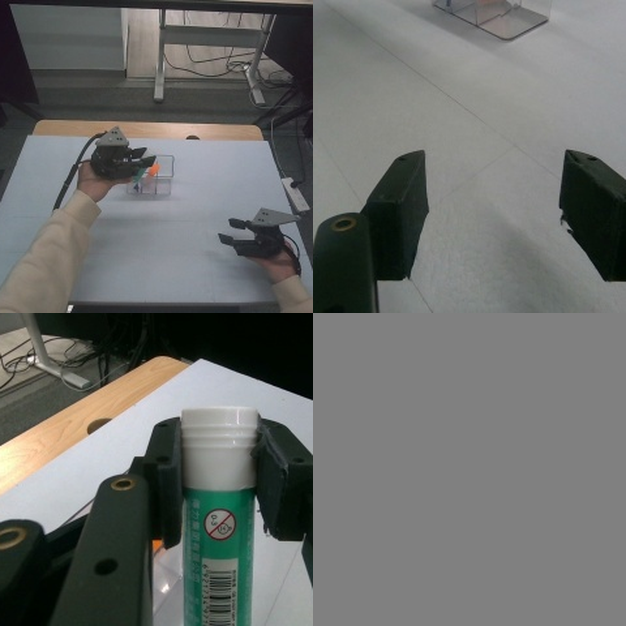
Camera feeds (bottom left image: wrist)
How far does the camera sit from the surface at <181, 372>?
(a) 521 mm (b) 1068 mm (c) 254 mm
(a) 521 mm
Based on this photo, what's the distance between the surface at <149, 389> and the surface at <301, 423>?
(a) 271 mm (b) 419 mm
(a) 271 mm
what's the real distance the surface at <90, 346> to the surface at <181, 372>
(a) 558 mm (b) 2677 mm (c) 941 mm (d) 1587 mm
(d) 1587 mm
Between the surface at <60, 453> and the surface at <240, 395>, what's the distance?
(a) 296 mm (b) 147 mm
(a) 296 mm
The surface at <72, 389> vs the surface at <301, 423>, which is nearer the lens?
(a) the surface at <72, 389> (b) the surface at <301, 423>
(b) the surface at <301, 423>
How far is the surface at <90, 346> from where the picture was taken?
(a) 625 mm (b) 1091 mm (c) 358 mm (d) 1907 mm
(d) 1907 mm
